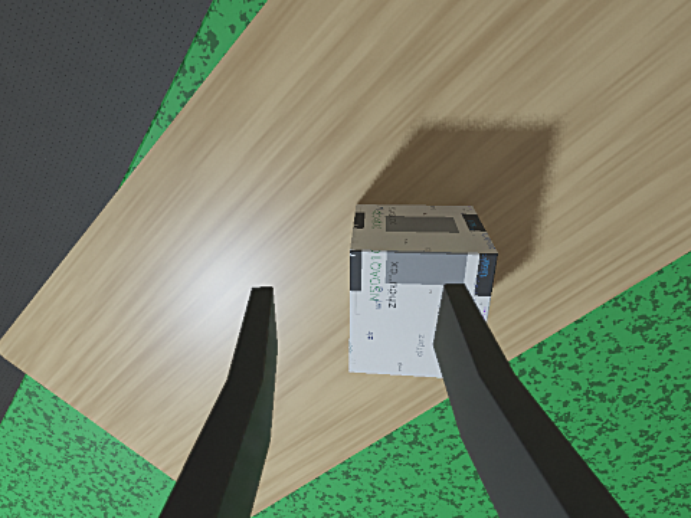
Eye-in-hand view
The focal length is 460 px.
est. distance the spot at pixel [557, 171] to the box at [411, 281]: 11 cm
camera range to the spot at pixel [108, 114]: 101 cm
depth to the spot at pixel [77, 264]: 31 cm
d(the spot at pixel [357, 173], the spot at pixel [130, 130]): 94 cm
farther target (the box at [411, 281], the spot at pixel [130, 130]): the spot at pixel [130, 130]
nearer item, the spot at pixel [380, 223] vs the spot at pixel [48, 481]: the spot at pixel [380, 223]
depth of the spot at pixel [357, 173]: 27 cm
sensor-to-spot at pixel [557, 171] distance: 26 cm
